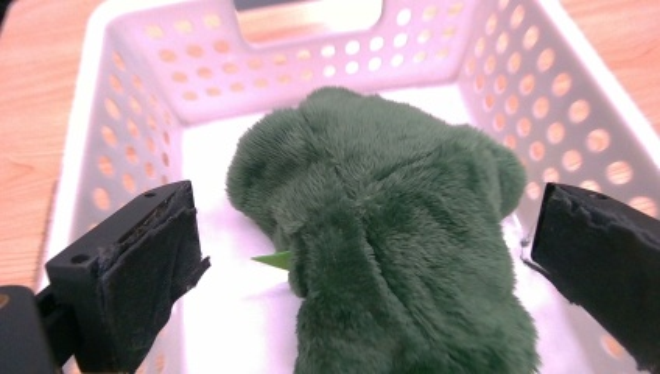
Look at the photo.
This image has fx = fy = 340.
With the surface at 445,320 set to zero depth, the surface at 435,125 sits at three centimetres.
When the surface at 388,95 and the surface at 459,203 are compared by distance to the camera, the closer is the surface at 459,203.
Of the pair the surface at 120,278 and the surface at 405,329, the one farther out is the surface at 405,329.
